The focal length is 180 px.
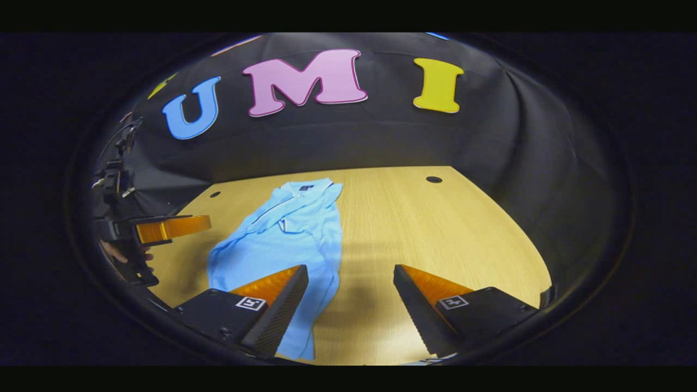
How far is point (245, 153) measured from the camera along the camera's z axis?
578mm

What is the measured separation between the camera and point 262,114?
46.1 centimetres

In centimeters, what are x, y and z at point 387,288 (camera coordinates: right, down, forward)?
(6.1, 16.0, 24.0)

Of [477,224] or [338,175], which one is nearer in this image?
[477,224]

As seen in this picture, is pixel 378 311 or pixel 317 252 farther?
pixel 317 252

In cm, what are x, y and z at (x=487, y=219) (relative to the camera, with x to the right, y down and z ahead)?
(37.0, 5.7, 35.8)

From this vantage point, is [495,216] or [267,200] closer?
[495,216]

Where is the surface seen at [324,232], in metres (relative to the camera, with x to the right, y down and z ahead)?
(-0.054, 0.079, 0.370)

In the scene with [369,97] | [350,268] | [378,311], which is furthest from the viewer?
[369,97]

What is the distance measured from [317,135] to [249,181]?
0.388 metres

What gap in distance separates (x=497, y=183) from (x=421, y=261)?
0.732m

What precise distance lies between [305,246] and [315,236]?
0.033 metres

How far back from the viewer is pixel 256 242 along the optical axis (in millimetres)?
357

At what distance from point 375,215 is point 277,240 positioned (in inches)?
9.54

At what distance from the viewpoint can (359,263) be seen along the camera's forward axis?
0.296m

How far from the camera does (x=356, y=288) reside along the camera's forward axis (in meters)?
0.248

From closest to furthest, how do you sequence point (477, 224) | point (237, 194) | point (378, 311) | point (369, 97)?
1. point (378, 311)
2. point (477, 224)
3. point (369, 97)
4. point (237, 194)

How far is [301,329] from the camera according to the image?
0.176m

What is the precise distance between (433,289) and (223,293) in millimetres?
130

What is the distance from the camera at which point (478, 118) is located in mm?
481

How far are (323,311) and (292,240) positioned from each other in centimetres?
19.6

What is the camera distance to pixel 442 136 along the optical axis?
1.843 ft

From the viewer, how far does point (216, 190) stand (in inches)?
25.26
